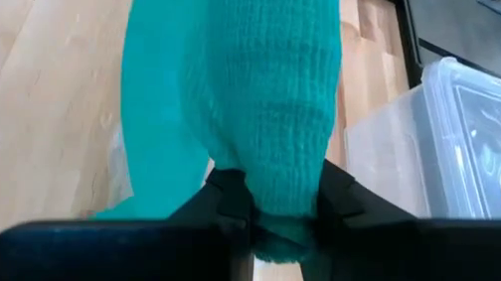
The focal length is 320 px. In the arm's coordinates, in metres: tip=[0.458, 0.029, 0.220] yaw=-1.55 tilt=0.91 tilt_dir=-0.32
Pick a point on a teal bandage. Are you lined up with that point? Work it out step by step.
Teal bandage: at (240, 75)
Where the gripper would land, going straight down: (270, 157)
Offset right in the image ≈ -0.025 m
Offset up in the image ≈ 0.009 m
Image right, in the arm's axes = (cos(yaw), sin(yaw)) = (cos(-1.55), sin(-1.55)) = (0.021, -1.000)
Image up, in the arm's axes = (-sin(yaw), cos(yaw)) = (1.000, 0.021)
Move = offset right × image right + offset up × image up = -0.025 × (0.021, -1.000) + 0.009 × (1.000, 0.021) = (0.008, 0.025) m
Goal = tip + move = (0.458, 0.029) + (0.008, 0.025) = (0.466, 0.054) m
Distance to move = √(0.008² + 0.025²) = 0.026 m
Lined up (within 0.02 m)? 0.026 ≥ 0.02, so no
